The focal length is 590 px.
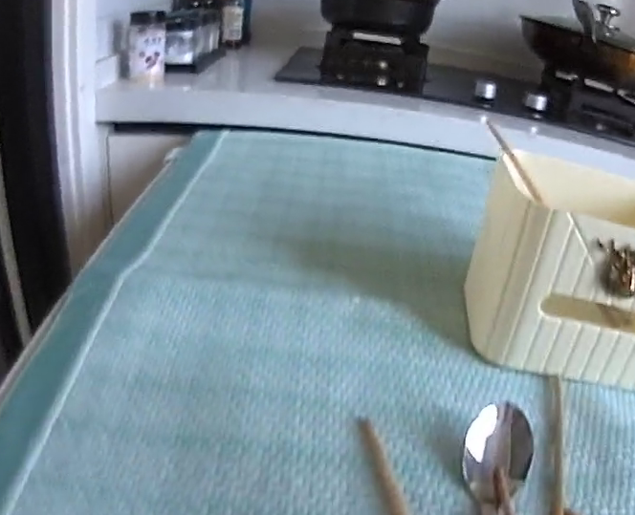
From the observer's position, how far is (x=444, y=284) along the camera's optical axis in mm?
494

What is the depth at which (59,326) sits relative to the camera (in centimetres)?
39.4

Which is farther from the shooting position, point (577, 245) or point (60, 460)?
point (577, 245)

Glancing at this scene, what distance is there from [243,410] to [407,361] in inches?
4.75

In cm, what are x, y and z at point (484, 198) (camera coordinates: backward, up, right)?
(-68.5, 7.6, 19.5)

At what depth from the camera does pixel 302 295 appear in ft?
1.435

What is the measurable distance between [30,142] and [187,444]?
63.9 cm

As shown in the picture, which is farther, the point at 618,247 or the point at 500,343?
the point at 500,343

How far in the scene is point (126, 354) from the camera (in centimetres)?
37.3

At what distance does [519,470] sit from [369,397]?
10.4 centimetres

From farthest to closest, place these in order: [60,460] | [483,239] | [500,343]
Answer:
[483,239] → [500,343] → [60,460]

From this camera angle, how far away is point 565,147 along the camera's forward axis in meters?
0.799

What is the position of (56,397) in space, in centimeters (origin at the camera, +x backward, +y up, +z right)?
(-33.1, -7.9, -16.1)

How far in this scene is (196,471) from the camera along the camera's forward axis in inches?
11.49

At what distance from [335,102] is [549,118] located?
35.8 cm

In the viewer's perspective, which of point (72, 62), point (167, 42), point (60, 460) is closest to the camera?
point (60, 460)

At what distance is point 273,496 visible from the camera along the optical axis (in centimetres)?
28.0

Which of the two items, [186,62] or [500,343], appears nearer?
[500,343]

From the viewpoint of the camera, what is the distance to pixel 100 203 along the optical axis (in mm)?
869

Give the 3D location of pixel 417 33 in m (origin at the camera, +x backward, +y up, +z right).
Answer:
(-1.023, 0.418, 0.174)

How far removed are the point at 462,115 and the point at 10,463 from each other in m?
0.735

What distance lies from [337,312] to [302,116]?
448 millimetres

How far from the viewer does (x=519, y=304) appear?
372mm
